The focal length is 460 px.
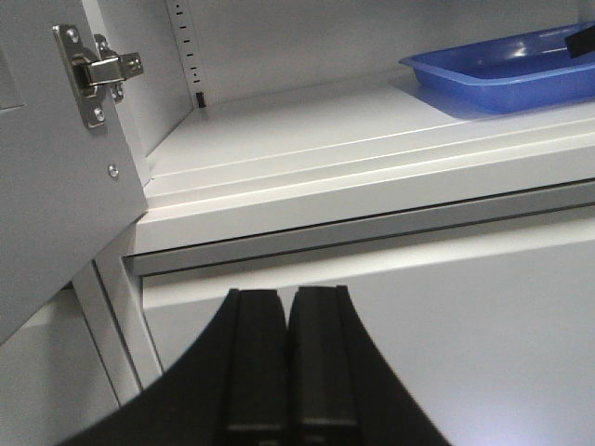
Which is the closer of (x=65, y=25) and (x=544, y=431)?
(x=65, y=25)

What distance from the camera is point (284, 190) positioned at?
328mm

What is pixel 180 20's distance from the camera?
2.228ft

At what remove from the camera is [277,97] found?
0.686 meters

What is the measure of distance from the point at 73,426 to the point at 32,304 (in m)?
0.233

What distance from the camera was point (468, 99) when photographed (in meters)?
0.402

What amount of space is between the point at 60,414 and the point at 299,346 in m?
0.375

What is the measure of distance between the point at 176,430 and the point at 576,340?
37.4 cm

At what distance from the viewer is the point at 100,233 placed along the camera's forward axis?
27.1 centimetres

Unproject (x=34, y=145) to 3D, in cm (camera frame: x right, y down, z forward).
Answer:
(-12.2, -2.7, 22.4)

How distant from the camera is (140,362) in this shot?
0.362m

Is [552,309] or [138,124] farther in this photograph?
[138,124]

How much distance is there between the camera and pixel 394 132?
0.388m

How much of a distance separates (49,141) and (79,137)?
0.092ft

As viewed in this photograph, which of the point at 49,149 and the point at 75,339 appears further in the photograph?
the point at 75,339

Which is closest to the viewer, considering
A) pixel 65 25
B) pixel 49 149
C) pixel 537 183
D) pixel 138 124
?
pixel 49 149

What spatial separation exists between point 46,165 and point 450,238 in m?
0.264

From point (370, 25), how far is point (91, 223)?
56.5 centimetres

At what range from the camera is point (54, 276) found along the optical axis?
224 mm

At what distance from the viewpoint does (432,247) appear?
333 mm

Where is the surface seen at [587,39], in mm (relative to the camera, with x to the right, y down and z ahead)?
(275, -149, 422)

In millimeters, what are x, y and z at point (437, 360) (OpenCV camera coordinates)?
(116, 123, 356)

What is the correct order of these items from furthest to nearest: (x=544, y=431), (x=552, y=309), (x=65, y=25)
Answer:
(x=544, y=431) → (x=552, y=309) → (x=65, y=25)
